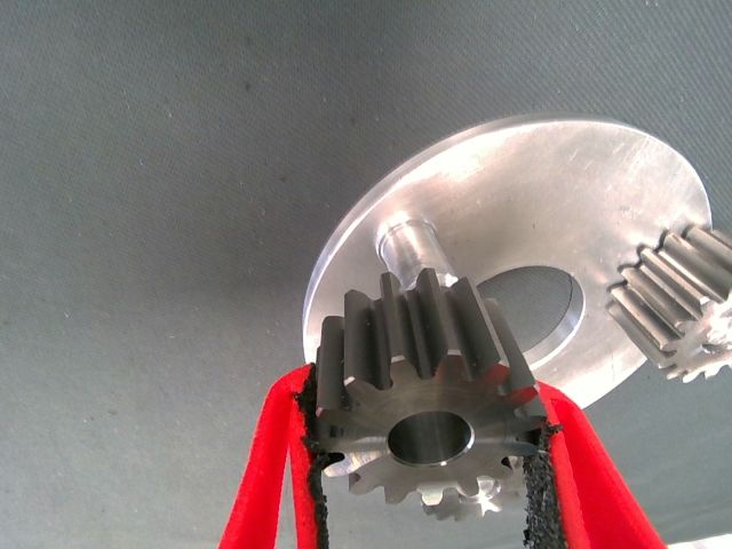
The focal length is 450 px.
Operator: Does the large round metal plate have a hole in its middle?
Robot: Yes, it does.
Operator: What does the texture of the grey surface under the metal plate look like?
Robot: It has a fine, woven-looking texture with a few small dark specks.
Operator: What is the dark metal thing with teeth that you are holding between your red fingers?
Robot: A gear.
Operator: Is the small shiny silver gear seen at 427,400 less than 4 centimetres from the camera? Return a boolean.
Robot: false
